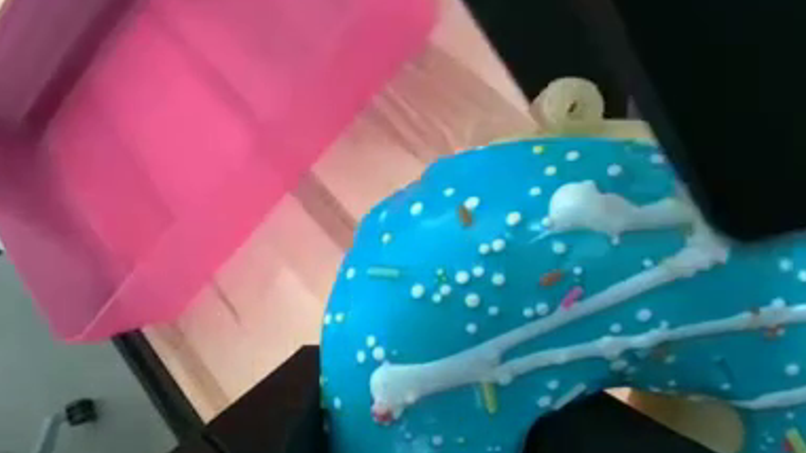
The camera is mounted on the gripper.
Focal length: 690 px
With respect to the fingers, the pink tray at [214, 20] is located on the left.
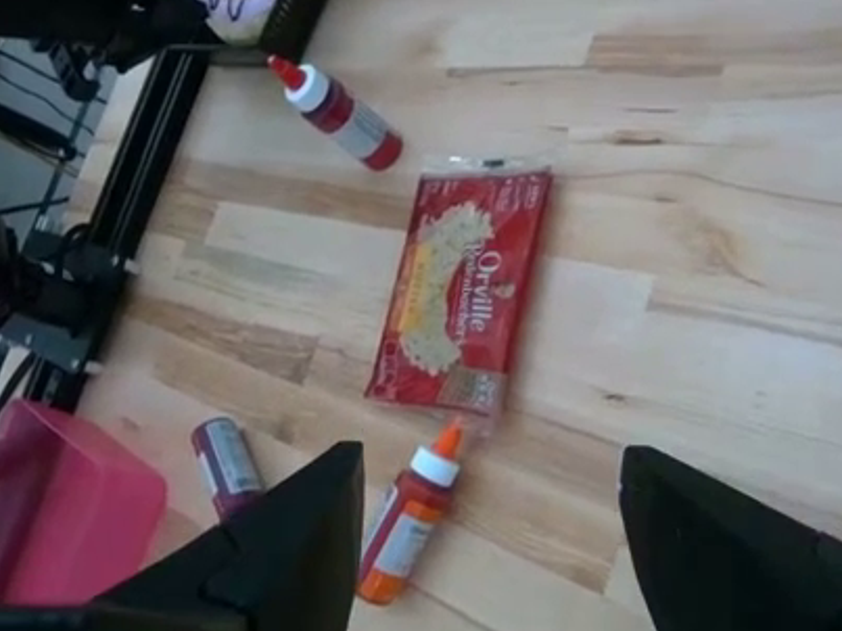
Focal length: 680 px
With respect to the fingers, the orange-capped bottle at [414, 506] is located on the left.
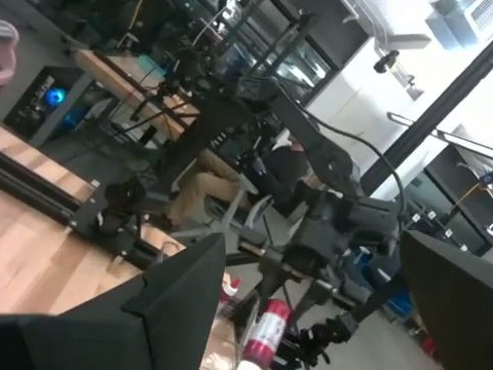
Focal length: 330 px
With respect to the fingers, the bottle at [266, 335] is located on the left.
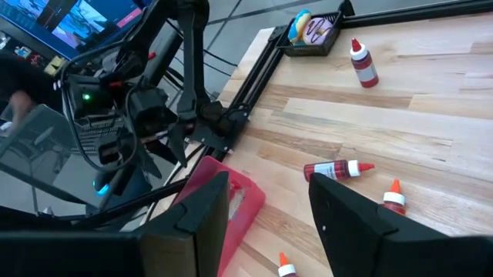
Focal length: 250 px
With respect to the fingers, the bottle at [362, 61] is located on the right.
